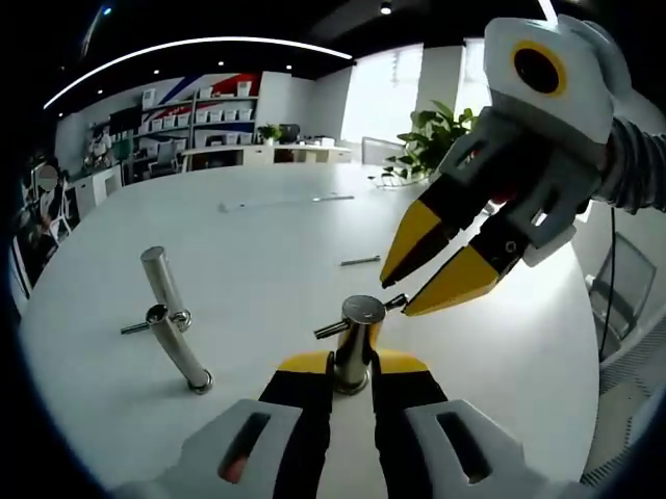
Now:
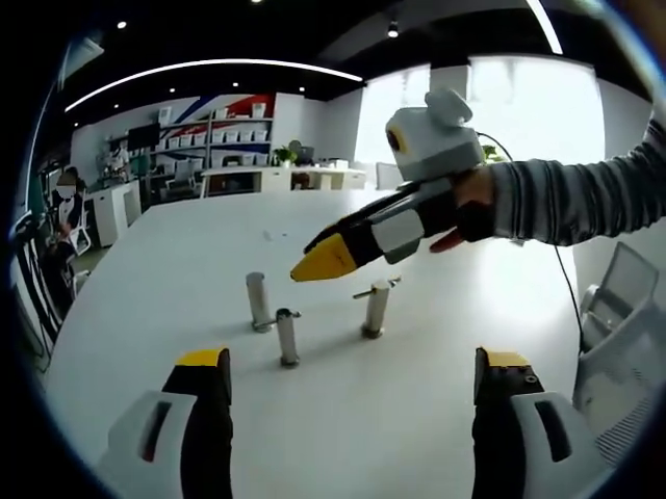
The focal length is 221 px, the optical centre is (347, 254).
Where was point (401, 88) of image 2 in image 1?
[391, 67]
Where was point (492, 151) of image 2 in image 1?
hidden
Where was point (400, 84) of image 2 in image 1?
[390, 63]
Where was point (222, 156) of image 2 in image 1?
[205, 136]
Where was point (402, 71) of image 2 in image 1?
[393, 50]
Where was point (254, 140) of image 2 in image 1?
[238, 119]
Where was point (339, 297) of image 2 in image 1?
[291, 282]
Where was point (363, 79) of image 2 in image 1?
[353, 57]
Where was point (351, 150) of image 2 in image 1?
[337, 128]
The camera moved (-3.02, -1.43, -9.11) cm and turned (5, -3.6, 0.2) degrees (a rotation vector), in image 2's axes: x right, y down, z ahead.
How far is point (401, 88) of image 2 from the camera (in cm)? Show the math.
Match in image 1: (391, 67)
Lens distortion: too large to triangulate
Depth by eye ~ 295.6 cm
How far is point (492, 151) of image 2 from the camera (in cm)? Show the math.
Match in image 1: hidden, so can't triangulate
Depth by eye ~ 63.0 cm
